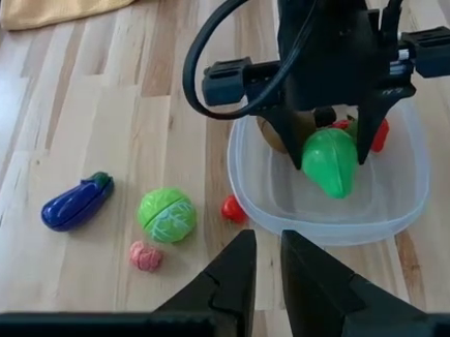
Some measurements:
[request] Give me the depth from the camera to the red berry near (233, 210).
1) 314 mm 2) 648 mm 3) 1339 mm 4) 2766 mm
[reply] 1
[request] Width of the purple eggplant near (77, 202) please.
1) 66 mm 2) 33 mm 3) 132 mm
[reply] 2
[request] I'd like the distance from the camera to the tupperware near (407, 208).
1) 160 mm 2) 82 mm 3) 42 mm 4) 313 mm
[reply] 4
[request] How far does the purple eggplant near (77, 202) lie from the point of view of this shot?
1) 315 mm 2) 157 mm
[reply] 1
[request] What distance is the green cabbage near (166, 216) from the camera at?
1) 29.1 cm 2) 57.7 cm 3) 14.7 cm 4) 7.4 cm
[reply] 1
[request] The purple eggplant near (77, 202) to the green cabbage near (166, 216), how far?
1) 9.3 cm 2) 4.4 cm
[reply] 1
